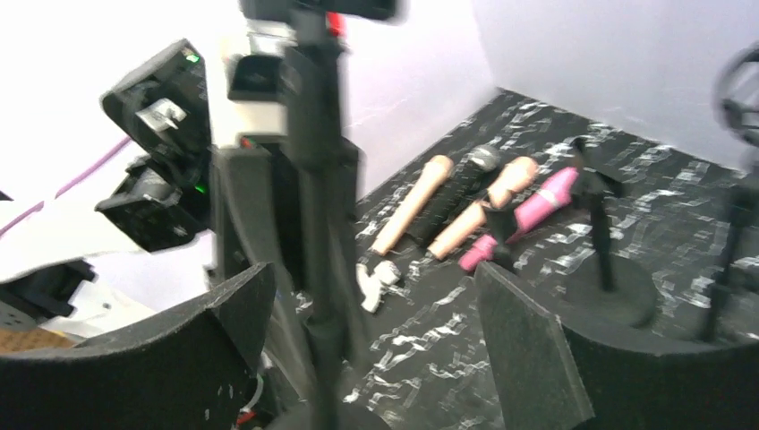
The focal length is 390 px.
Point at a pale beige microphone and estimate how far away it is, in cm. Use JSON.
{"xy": [515, 179], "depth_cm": 66.1}
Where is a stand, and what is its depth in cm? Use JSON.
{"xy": [620, 299], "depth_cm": 47.4}
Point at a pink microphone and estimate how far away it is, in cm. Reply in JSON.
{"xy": [551, 197], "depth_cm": 60.2}
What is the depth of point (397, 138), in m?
0.897
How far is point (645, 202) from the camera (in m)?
0.560
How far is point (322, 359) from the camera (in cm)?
18.6
